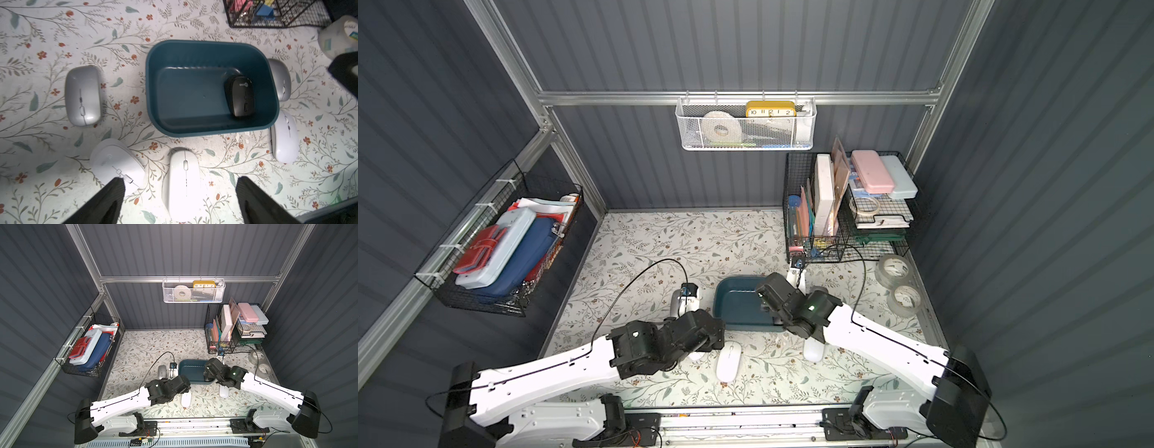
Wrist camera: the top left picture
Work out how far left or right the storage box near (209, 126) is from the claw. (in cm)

right by 6.5 cm

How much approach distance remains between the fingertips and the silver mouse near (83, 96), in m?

0.146 m

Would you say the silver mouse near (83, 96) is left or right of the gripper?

left

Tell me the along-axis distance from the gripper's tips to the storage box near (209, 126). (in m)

0.163 m

